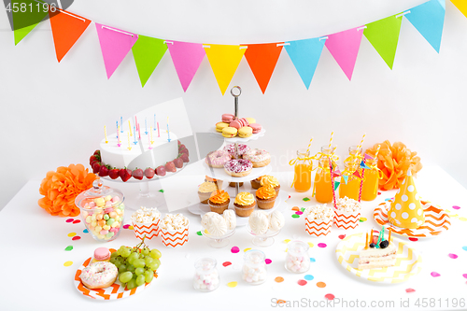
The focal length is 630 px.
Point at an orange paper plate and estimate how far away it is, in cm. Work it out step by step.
Location: (425, 230)
Endpoints: (373, 217), (450, 224)
Size in the image = √((450 - 373)² + (224 - 217)²) = 77 px
True size ≈ 22.5 cm
Depth = focal length · true size / size in the image = 630 · 22.5 / 77 = 184.1 cm
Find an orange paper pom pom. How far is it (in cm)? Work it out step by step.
Location: (64, 190)
Endpoints: (46, 210), (84, 168)
Size in the image = √((84 - 46)² + (210 - 168)²) = 57 px
True size ≈ 17.3 cm
Depth = focal length · true size / size in the image = 630 · 17.3 / 57 = 191.2 cm
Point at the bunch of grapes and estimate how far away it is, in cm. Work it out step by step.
Location: (135, 264)
Endpoints: (117, 268), (159, 260)
Size in the image = √((159 - 117)² + (268 - 260)²) = 43 px
True size ≈ 11.0 cm
Depth = focal length · true size / size in the image = 630 · 11.0 / 43 = 161.2 cm
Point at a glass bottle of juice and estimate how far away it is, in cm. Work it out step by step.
Location: (324, 176)
Endpoints: (322, 202), (326, 146)
Size in the image = √((326 - 322)² + (202 - 146)²) = 56 px
True size ≈ 17.5 cm
Depth = focal length · true size / size in the image = 630 · 17.5 / 56 = 196.9 cm
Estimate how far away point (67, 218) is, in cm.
191.3
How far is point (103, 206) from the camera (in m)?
1.751
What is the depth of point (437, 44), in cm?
195.9
